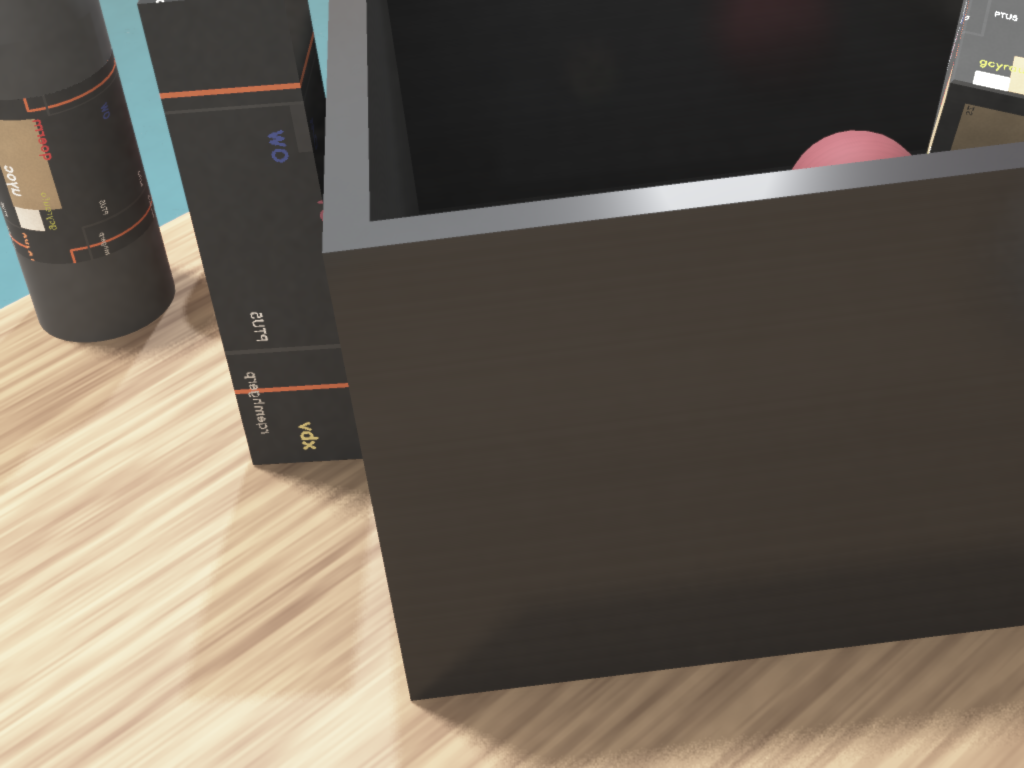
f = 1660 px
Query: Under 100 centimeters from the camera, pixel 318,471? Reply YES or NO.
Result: YES
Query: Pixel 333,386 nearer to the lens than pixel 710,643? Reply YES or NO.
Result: NO
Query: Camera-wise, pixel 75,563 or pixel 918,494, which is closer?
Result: pixel 918,494
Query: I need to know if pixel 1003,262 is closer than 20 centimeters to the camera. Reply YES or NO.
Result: NO
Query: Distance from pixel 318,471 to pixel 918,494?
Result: Best guess: 23.2 centimeters.
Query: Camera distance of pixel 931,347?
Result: That's 45.6 centimeters.
